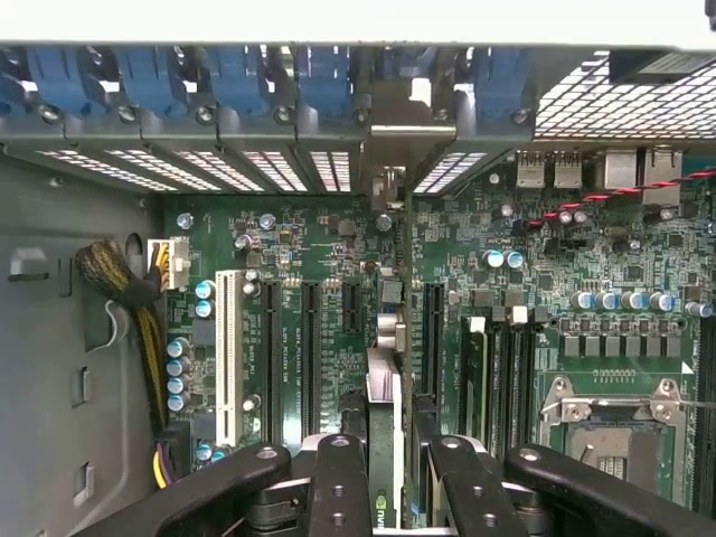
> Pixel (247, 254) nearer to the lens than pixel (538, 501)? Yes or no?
no
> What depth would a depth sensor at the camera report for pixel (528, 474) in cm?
~9.4 cm
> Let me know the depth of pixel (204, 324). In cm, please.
~21.8 cm
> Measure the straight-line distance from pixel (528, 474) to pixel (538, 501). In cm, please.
~0.6 cm
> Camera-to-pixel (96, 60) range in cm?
~10.4 cm
